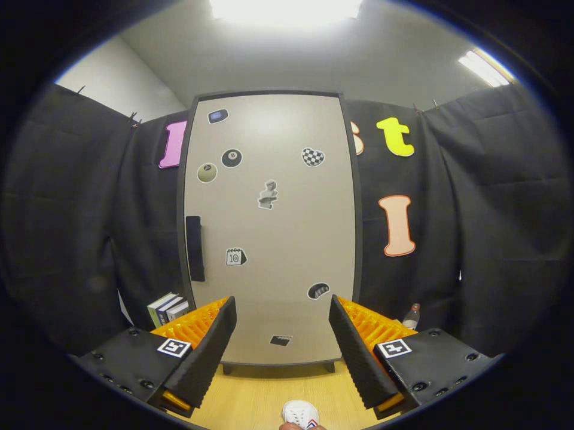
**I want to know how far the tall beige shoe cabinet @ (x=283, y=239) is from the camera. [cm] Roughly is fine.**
I'd say 37 cm.

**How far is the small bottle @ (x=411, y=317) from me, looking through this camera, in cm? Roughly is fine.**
I'd estimate 55 cm.

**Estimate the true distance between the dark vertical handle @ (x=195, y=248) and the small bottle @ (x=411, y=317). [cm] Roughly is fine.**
They're about 79 cm apart.

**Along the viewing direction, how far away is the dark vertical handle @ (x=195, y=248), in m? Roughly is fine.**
It's 0.34 m away.

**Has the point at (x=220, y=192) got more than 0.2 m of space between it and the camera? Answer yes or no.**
yes

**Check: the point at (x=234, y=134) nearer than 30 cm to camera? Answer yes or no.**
no

